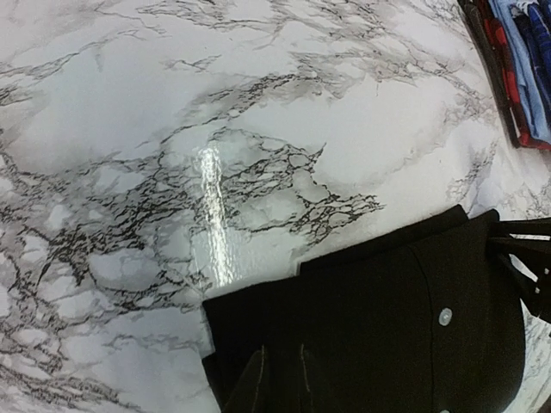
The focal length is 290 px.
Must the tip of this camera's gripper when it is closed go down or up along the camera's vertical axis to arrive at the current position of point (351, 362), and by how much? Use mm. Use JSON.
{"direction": "down", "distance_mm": 35}

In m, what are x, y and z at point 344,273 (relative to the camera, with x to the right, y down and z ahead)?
(0.037, 0.035, 0.164)

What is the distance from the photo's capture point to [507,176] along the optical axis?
25.4 cm

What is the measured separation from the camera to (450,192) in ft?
0.707

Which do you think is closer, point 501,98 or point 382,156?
point 382,156

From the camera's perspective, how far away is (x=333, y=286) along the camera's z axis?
16.0 centimetres

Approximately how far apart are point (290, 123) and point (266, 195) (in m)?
0.049

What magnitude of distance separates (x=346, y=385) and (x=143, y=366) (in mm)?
117

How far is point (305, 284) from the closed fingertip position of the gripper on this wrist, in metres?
0.067

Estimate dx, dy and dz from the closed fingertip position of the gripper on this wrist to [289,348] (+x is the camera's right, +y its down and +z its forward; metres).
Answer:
(0.004, 0.020, 0.053)

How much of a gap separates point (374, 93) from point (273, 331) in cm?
18.0

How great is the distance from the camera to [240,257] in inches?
6.16

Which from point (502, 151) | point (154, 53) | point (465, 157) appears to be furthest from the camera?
point (502, 151)

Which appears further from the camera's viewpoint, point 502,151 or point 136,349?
point 502,151

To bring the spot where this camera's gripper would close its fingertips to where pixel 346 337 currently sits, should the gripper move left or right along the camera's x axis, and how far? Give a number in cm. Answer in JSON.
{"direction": "right", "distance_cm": 3.7}

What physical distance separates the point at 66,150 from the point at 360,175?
0.183 m

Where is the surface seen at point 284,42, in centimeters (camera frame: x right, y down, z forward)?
(0.3, -12.0, 18.2)

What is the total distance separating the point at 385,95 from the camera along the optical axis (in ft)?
0.670

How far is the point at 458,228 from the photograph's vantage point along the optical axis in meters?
0.199

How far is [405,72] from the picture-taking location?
0.217 meters

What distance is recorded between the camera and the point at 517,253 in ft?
0.578

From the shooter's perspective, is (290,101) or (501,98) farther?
(501,98)

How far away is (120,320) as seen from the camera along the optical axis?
132 mm

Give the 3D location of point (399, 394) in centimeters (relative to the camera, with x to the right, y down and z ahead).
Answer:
(7.8, 12.1, 15.6)

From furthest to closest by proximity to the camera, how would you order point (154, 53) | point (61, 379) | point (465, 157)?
1. point (465, 157)
2. point (154, 53)
3. point (61, 379)

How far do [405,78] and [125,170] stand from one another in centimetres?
22.4

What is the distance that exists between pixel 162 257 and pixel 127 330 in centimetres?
4.6
